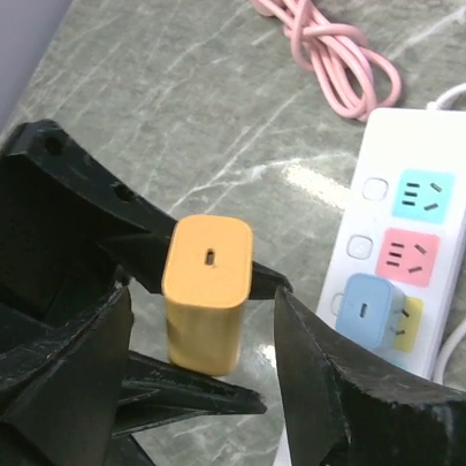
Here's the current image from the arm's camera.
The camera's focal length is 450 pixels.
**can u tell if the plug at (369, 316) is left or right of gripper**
right

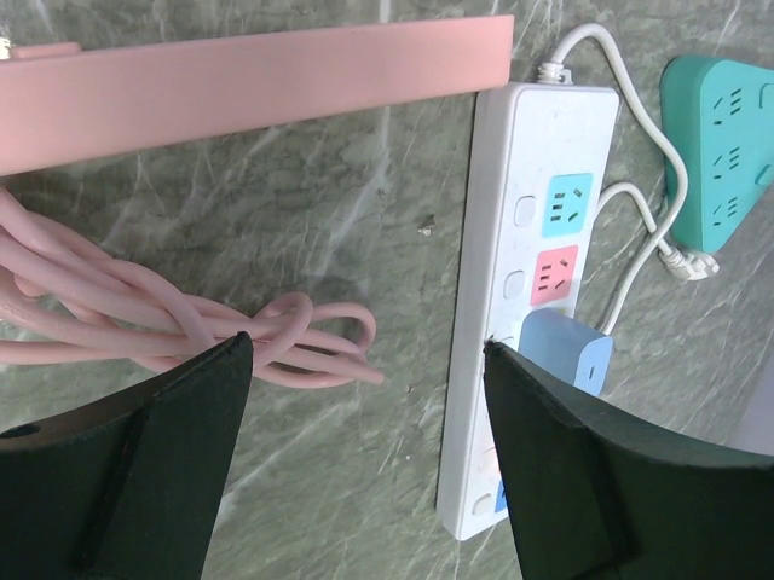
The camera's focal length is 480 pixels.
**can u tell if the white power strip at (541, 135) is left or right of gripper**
right

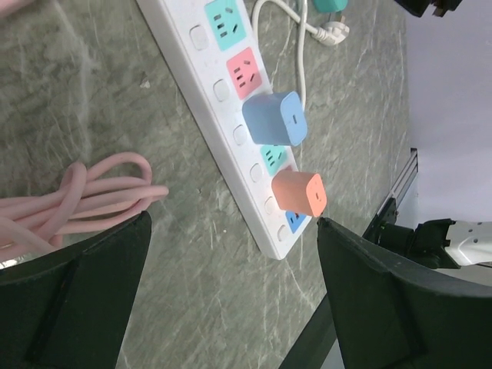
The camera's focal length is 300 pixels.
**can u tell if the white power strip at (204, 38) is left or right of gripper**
left

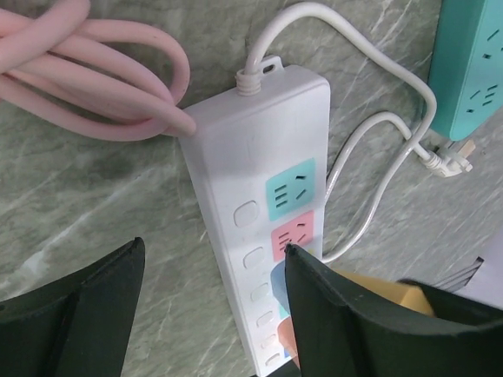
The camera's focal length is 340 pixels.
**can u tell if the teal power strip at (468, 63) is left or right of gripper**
right

